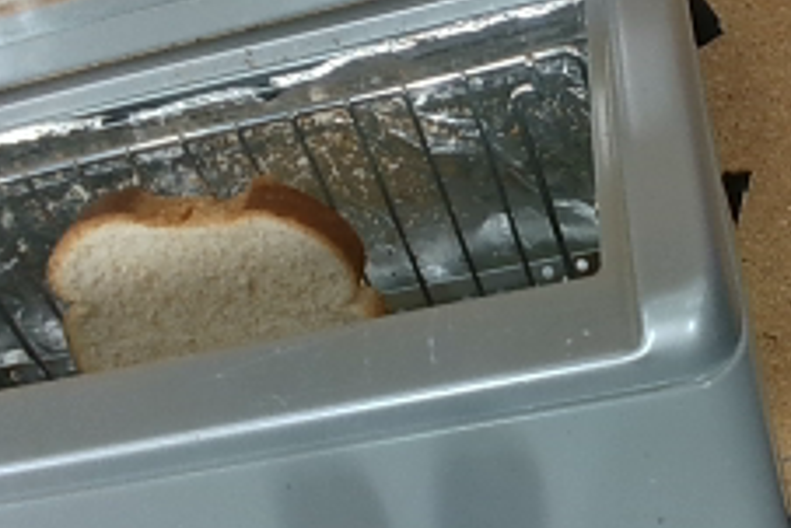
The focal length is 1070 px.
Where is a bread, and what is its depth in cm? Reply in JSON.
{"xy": [159, 277], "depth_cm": 34.0}
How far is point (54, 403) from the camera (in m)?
0.259
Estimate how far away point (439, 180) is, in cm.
40.2
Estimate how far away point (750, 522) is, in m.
0.251
